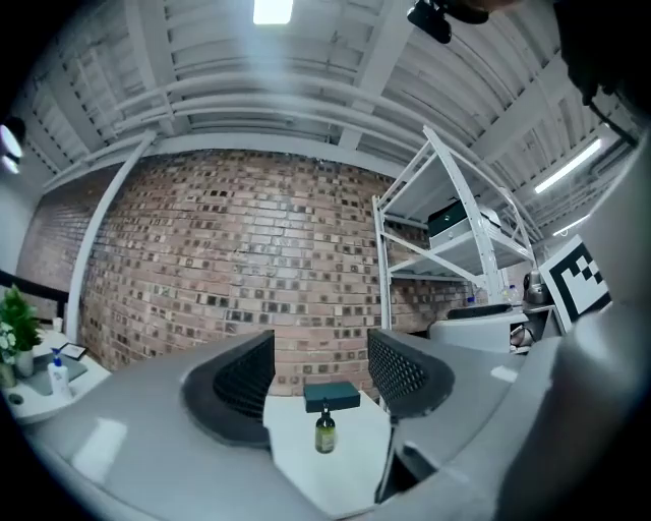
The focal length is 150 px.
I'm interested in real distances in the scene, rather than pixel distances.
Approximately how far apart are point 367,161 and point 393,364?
1570 mm

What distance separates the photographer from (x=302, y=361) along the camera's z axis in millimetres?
671

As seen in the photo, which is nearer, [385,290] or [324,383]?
[324,383]

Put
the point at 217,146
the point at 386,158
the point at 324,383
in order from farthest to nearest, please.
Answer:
the point at 386,158 > the point at 217,146 > the point at 324,383

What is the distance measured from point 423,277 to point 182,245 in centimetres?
151.9

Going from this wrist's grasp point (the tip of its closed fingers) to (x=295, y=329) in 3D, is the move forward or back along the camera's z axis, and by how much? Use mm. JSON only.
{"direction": "forward", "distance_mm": 607}

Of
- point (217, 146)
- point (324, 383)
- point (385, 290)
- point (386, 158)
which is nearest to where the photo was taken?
point (324, 383)

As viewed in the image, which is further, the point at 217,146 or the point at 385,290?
the point at 217,146

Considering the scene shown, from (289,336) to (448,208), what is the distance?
963mm

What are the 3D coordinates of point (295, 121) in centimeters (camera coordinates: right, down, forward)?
(-31.9, -146.7, 130.5)

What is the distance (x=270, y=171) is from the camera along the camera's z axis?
985mm

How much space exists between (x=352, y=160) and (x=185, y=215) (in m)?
1.35

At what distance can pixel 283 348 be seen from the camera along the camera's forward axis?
673mm

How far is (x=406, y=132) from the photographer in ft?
3.27

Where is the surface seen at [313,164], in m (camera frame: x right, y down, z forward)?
(-0.091, -0.743, 1.097)

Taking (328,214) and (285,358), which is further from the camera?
(328,214)

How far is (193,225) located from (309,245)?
2.375 ft

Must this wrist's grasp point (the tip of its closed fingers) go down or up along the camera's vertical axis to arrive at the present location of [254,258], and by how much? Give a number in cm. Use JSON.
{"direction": "up", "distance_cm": 5.2}

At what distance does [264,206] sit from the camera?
0.89 meters

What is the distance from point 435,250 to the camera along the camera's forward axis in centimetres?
55.4

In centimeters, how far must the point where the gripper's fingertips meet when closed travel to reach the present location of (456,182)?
63.8

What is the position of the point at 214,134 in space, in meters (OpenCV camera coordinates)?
(-1.019, -1.138, 0.992)

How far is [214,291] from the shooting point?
678mm

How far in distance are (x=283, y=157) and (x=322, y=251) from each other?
0.84 metres

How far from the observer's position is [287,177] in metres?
1.00

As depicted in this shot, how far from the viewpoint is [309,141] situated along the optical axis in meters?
1.17

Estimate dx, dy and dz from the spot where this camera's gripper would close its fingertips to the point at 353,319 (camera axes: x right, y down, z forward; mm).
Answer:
(145, 276, 687)
